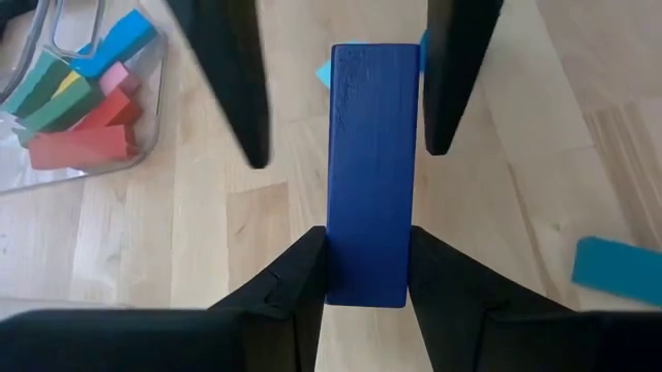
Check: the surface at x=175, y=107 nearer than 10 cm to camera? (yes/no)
No

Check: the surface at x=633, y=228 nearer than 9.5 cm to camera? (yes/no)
No

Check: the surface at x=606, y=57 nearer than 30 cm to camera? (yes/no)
Yes

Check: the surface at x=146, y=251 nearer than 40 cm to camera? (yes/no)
Yes

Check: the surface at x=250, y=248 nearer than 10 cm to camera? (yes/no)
No

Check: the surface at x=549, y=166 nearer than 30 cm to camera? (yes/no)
Yes

